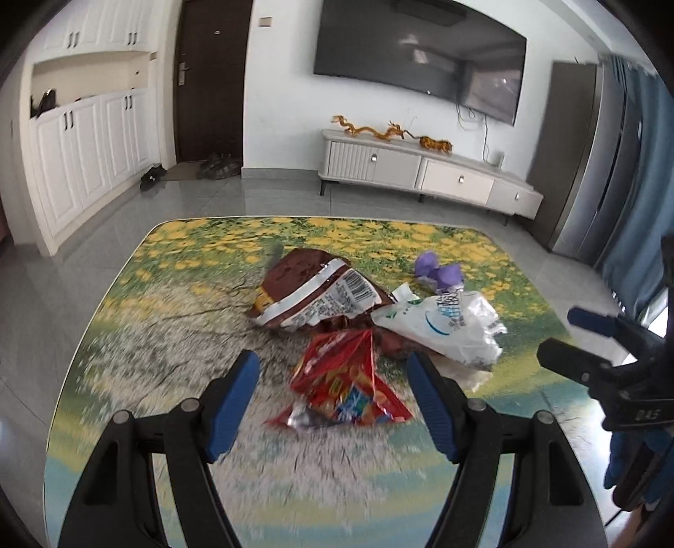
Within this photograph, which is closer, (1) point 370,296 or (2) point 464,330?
(2) point 464,330

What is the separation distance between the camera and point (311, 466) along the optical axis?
0.448 ft

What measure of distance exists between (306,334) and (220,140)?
257.8cm

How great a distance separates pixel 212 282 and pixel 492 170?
205.3 centimetres

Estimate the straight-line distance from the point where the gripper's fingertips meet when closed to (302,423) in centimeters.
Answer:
6.6

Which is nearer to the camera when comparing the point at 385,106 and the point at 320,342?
the point at 320,342

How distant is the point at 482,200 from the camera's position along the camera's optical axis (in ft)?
5.312

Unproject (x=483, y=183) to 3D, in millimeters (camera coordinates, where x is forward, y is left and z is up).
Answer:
(1531, -1078, 721)

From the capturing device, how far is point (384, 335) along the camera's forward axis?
0.205 metres

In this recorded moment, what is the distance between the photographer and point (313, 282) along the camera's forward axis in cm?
23.1

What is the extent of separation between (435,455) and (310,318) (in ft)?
0.490

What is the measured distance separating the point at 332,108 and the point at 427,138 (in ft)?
2.249

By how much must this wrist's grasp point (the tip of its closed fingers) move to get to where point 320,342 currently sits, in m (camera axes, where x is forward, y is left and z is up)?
(0.023, 0.007, -0.001)

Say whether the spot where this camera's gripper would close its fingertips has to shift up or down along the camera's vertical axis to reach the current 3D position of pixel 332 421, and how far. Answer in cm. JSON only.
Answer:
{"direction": "down", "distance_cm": 5.7}

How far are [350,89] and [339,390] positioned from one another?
1.824 metres

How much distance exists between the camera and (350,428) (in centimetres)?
16.0

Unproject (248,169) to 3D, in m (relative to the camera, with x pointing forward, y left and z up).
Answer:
(1.751, 0.641, 0.869)

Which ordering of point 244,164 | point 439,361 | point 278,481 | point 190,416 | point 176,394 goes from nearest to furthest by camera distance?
1. point 190,416
2. point 278,481
3. point 176,394
4. point 439,361
5. point 244,164

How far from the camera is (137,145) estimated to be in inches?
62.16

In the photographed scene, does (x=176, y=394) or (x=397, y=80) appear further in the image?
(x=397, y=80)

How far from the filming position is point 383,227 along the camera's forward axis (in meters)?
0.389

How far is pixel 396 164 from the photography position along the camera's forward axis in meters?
1.483

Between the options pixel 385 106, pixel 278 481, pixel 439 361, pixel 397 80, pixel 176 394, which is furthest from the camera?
pixel 385 106

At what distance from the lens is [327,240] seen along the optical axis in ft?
1.120

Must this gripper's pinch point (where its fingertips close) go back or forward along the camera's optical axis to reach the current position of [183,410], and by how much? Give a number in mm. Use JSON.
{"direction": "back", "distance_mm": 66}

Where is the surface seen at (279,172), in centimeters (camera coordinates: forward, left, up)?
(176.9, 40.1, 83.0)

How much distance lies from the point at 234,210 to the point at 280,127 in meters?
0.727
